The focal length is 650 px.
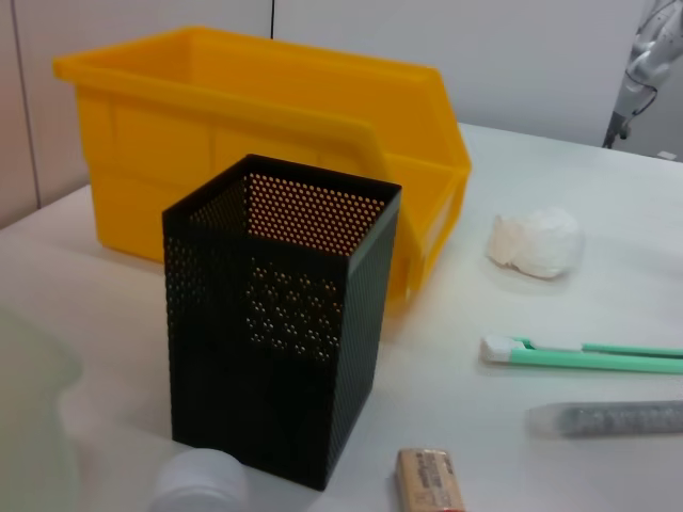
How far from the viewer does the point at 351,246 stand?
11.47 inches

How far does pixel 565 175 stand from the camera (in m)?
0.612

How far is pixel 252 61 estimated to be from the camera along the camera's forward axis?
0.448 m

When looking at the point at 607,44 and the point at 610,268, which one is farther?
the point at 607,44

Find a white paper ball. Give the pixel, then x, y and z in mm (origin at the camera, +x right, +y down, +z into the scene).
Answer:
[536, 241], at (130, -11, 420)

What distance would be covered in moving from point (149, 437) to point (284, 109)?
163 millimetres

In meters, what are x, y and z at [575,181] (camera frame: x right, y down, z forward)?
(0.221, -0.071, 0.600)

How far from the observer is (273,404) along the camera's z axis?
252 millimetres

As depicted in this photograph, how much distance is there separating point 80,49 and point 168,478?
1.184 ft

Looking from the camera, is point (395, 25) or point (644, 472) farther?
point (395, 25)

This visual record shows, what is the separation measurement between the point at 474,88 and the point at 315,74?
0.356 m

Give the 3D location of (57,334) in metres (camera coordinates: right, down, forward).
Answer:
(-0.144, 0.039, 0.339)

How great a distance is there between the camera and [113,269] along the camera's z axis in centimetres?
40.0

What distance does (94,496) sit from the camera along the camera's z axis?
254mm

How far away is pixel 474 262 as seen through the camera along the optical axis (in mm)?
448

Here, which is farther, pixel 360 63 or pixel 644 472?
pixel 360 63

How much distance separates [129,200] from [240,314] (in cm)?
18.1

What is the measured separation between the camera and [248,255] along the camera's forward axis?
223mm
